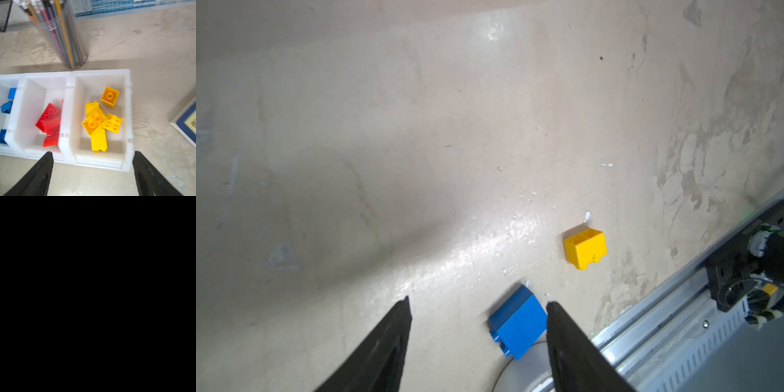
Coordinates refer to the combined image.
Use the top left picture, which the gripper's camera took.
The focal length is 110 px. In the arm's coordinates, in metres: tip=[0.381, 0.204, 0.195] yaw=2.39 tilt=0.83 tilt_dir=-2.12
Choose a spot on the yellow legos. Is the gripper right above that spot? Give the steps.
Yellow legos: at (95, 122)
Going straight down, the gripper lands at: (106, 146)
Error right in the picture ≈ -0.017 m
Error up in the picture ≈ 0.044 m
Picture right, in the arm's axes = (cos(yaw), sin(yaw)) = (cos(2.39), sin(2.39)) = (-0.731, 0.683)
Picture up, in the arm's axes = (-sin(yaw), cos(yaw)) = (-0.683, -0.731)
Move = error right × picture right + error up × picture up = -0.017 × (-0.731, 0.683) + 0.044 × (-0.683, -0.731) = (-0.018, -0.044) m
New position = tip + move = (0.381, 0.204) + (-0.018, -0.044) = (0.363, 0.160) m
Length of the move = √((-0.018)² + (-0.044)²) = 0.048 m
Lined up (within 0.02 m)? 0.048 ≥ 0.02, so no
